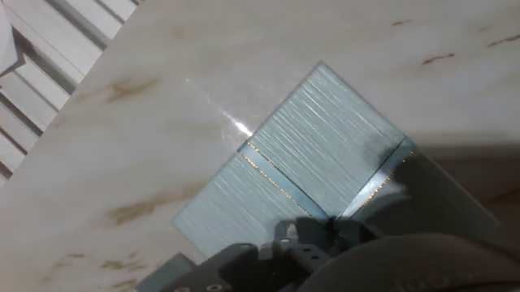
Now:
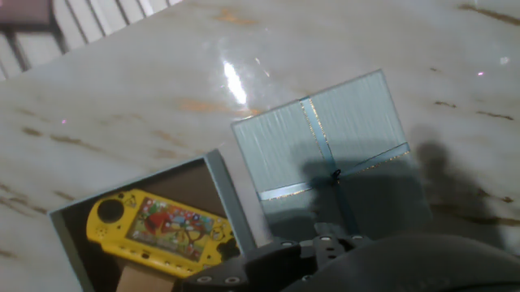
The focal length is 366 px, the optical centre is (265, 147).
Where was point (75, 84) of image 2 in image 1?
[19, 189]
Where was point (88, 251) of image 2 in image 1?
out of view
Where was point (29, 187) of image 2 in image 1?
out of view
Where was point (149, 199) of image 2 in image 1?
out of view
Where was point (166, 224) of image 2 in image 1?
out of view
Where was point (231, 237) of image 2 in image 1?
out of view
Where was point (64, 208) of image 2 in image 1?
out of view
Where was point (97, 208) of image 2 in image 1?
out of view
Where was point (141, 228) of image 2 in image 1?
out of view
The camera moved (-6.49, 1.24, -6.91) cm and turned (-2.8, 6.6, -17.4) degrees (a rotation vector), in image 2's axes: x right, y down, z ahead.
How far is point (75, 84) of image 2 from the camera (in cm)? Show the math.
Match in image 1: (19, 189)
Lens distortion: small
With the camera's turn undone = (19, 189) rotated by (2.8, -6.6, 17.4) degrees = (-46, 85)
Parallax in x = -46 - 75 = -121 px
Pixels from centre = -46 - 265 = -311 px
Depth = (focal length · move right - pixels from centre · move ahead) / parallax = (366 · (-6.49) - (-311) · (-6.91)) / (-121) = (-2375.34 - 2149.01) / (-121) = -4524.35 / (-121) = 37.4 cm
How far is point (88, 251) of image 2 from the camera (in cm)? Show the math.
Match in image 1: out of view, so can't triangulate
Estimated depth ≈ 34.3 cm
